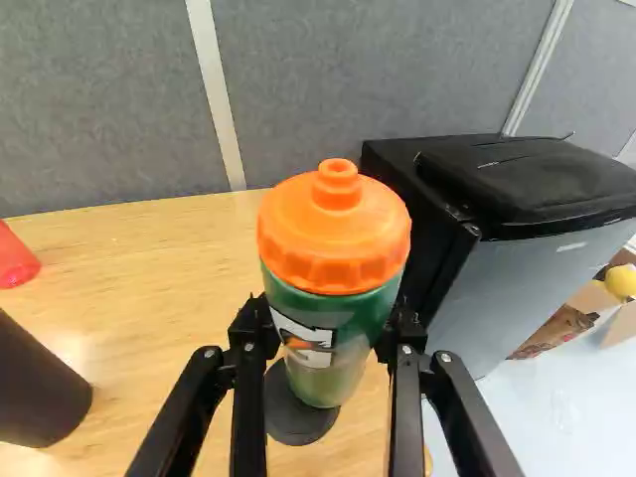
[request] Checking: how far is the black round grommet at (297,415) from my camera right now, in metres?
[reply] ~0.23m.
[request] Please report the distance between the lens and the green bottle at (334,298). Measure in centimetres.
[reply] ~8cm.
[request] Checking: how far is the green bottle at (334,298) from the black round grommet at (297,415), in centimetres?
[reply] ~20cm.
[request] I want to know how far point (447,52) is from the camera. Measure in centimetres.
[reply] ~52cm.
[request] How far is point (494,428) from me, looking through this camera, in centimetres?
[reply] ~9cm.
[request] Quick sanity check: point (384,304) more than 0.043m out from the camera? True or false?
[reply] True.
